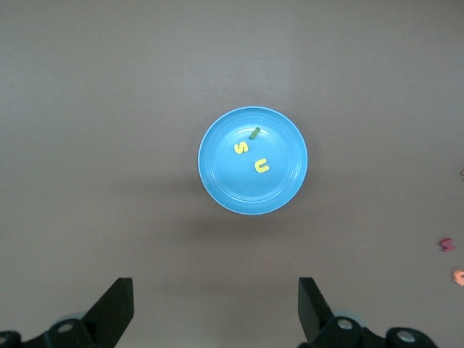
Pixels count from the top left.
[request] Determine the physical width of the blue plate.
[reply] 19.7 centimeters.
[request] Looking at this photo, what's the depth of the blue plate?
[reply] 53.1 centimeters.
